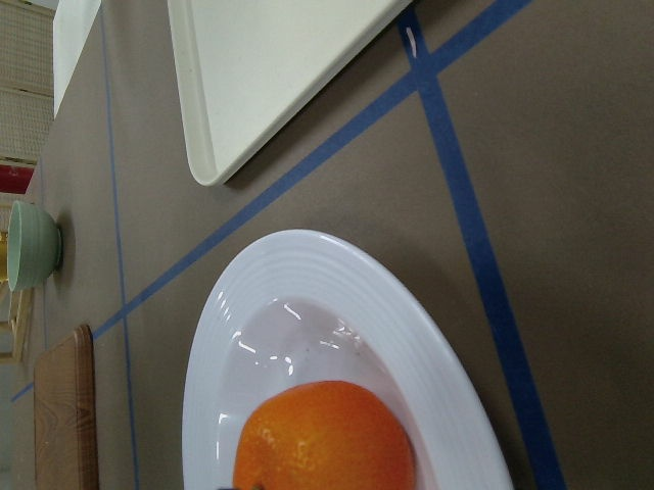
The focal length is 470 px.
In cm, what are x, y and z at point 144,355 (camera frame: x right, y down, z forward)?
(-16.8, 10.3, 43.3)

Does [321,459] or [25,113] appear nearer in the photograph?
[321,459]

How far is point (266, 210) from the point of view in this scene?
0.285 metres

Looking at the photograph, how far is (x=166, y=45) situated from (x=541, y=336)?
1.302ft

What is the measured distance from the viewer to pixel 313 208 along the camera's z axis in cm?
25.1

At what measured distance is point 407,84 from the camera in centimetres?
20.4

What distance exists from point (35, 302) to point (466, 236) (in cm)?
90.4

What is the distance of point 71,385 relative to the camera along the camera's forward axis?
0.575m

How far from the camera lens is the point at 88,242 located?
59.5 cm

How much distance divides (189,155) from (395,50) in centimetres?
18.2

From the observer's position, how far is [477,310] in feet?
0.572

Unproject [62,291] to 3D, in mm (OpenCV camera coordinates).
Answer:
(-391, 71, 696)

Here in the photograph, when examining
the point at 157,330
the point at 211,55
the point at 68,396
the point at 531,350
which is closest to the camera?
the point at 531,350

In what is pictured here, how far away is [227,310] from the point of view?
0.249m

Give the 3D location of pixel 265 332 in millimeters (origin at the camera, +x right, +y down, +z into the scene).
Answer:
(-31, 44, 233)

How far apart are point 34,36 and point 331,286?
2291 millimetres

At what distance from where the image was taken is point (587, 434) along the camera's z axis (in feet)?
0.473

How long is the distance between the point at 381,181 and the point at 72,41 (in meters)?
1.283

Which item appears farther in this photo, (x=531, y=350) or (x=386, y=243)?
(x=386, y=243)

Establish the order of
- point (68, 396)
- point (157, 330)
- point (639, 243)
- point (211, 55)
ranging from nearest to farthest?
1. point (639, 243)
2. point (211, 55)
3. point (157, 330)
4. point (68, 396)

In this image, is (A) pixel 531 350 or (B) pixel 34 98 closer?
(A) pixel 531 350

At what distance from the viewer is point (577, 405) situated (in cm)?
14.7

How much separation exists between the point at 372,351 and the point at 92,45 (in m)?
0.617
